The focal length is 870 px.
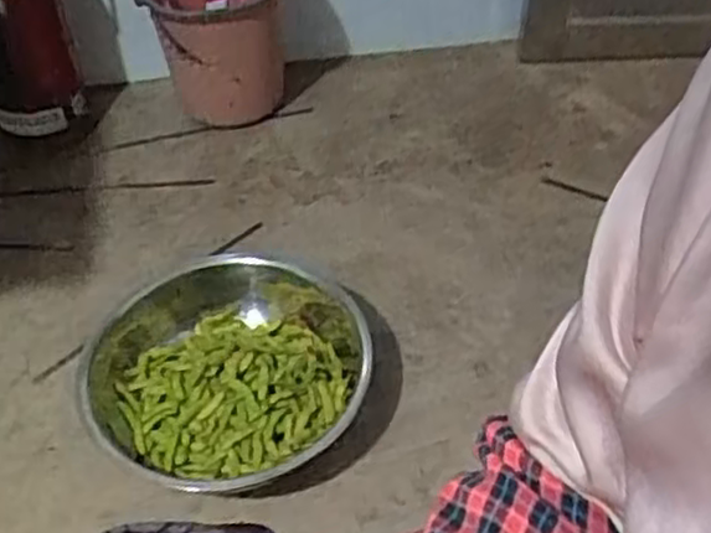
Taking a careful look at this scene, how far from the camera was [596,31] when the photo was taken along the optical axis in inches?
66.23

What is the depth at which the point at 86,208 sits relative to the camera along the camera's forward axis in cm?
134.8

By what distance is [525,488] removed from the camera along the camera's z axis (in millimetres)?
404

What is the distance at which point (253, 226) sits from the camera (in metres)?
1.343

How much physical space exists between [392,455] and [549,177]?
2.032 feet

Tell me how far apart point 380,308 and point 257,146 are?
0.407 m

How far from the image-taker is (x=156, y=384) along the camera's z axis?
3.563ft

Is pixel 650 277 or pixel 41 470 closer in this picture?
pixel 650 277

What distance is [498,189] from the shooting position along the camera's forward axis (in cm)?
142.6

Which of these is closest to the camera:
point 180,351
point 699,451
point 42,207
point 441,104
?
point 699,451

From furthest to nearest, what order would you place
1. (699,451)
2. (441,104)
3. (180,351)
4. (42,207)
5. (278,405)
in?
1. (441,104)
2. (42,207)
3. (180,351)
4. (278,405)
5. (699,451)

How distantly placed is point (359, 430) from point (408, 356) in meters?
0.142

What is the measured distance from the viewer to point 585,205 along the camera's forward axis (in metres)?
1.387

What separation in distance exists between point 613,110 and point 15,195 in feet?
3.411

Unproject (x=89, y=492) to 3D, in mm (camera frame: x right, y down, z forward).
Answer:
(-310, 265, 1023)

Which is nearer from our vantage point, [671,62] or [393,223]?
[393,223]

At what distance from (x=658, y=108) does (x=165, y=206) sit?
2.993ft

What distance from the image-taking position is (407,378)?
3.732 feet

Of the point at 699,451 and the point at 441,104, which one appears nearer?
the point at 699,451

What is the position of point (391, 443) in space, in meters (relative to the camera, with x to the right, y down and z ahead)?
(0.044, 0.216, 1.061)

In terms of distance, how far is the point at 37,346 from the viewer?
118.3 centimetres

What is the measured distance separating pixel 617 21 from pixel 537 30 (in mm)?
150

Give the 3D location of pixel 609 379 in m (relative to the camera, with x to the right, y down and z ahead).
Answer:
(0.102, 0.046, 0.348)
